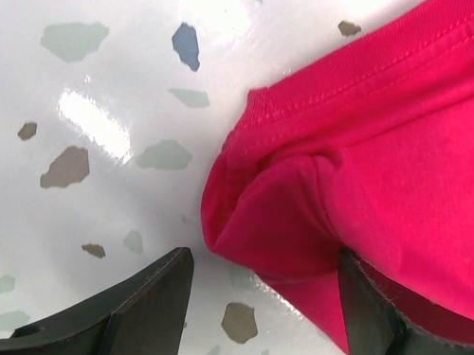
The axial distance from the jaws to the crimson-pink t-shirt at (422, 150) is 3.3 cm.
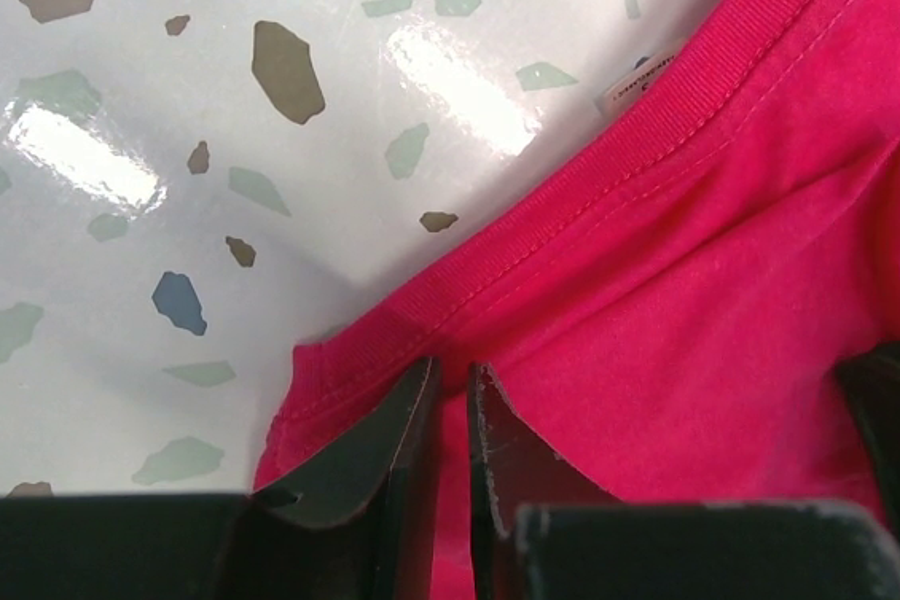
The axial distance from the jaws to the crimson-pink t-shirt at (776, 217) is 3.8 cm.
